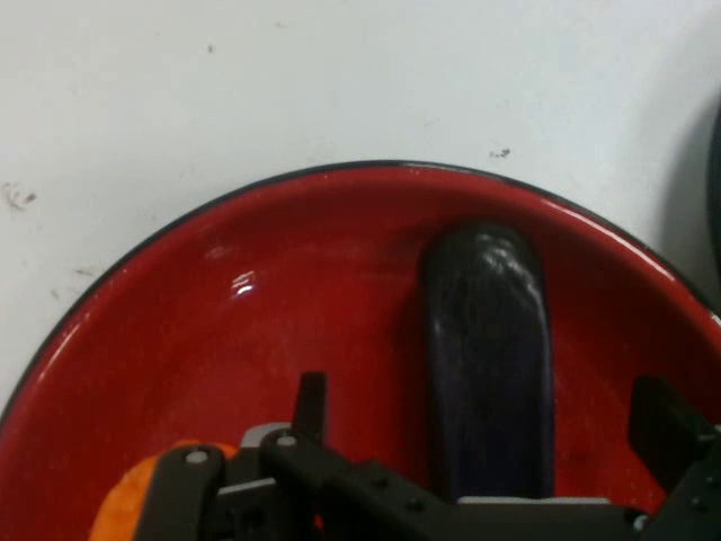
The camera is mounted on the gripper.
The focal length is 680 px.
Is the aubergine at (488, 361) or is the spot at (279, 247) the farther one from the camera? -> It's the spot at (279, 247).
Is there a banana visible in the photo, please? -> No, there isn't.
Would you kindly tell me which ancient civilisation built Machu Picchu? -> Machu Picchu was built by the Inca civilisation in the fifteenth century.
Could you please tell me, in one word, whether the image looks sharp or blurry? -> Blurry
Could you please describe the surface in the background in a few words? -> A white surface with small dark marks
